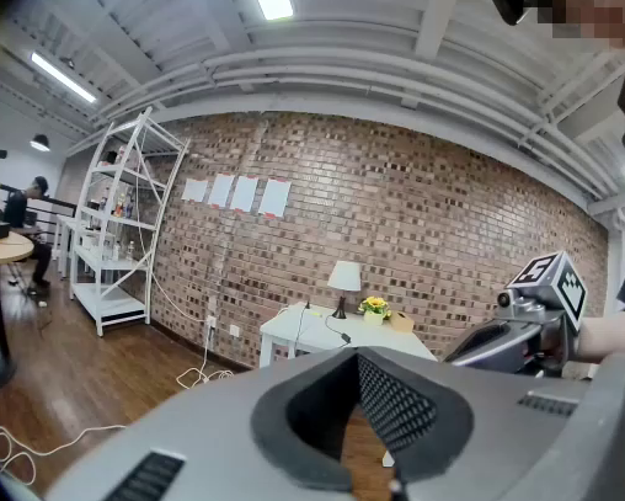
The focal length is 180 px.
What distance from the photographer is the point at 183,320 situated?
156.0 cm

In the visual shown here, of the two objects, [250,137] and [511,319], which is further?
[250,137]

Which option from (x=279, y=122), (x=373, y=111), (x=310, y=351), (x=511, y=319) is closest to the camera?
(x=511, y=319)

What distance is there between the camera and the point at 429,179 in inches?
48.48

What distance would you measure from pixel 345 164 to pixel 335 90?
852mm

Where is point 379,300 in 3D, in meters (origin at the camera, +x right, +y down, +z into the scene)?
(0.416, 0.322, 1.094)

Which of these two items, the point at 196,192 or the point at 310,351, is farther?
the point at 196,192

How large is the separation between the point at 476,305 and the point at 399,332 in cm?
76.5

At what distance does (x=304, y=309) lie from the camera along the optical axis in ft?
3.585

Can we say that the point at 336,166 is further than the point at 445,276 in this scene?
Yes

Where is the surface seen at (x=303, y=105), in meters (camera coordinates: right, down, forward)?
(-0.139, -1.351, 1.507)

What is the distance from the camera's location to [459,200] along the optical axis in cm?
116.6

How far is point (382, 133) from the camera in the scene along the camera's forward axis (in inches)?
52.82

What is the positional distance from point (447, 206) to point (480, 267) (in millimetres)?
569

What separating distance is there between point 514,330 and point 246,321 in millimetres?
1588

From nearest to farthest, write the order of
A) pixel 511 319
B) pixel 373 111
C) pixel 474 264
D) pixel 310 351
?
pixel 511 319, pixel 310 351, pixel 474 264, pixel 373 111

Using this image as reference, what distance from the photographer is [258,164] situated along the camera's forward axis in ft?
5.031

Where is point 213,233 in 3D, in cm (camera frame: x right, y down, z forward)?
(-85.4, -14.8, 156.0)

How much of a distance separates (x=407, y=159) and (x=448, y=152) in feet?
1.324

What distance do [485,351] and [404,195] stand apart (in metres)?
1.379

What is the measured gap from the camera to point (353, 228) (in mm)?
1324

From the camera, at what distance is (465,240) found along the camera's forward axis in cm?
113.3

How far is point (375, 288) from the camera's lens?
4.114 feet
